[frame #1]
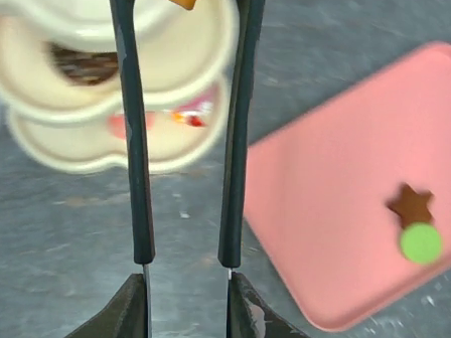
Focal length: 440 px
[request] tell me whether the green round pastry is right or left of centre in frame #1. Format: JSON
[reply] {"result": "right"}
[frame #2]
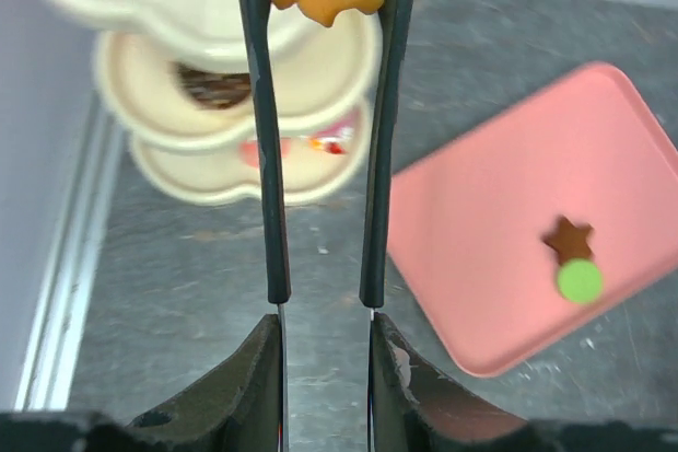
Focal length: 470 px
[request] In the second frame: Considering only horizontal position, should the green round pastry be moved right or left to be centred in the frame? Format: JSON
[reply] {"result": "left"}
